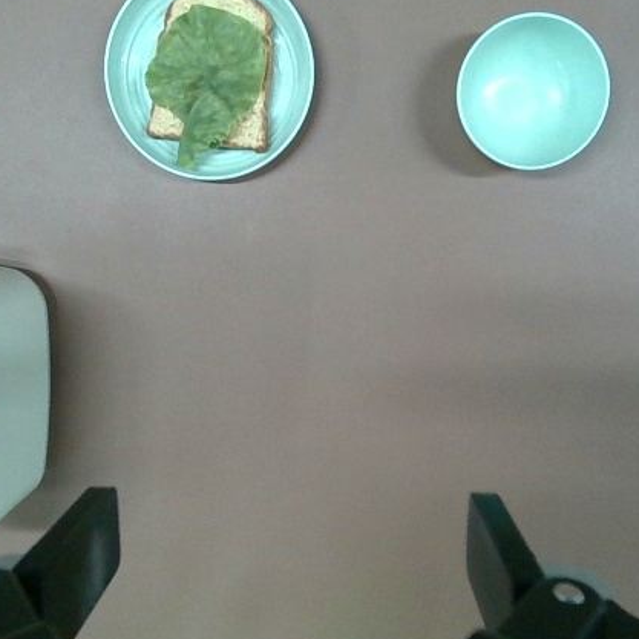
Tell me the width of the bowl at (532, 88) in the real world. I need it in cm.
It's about 13.3 cm across.
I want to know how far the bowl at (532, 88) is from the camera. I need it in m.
Looks like 0.562 m.
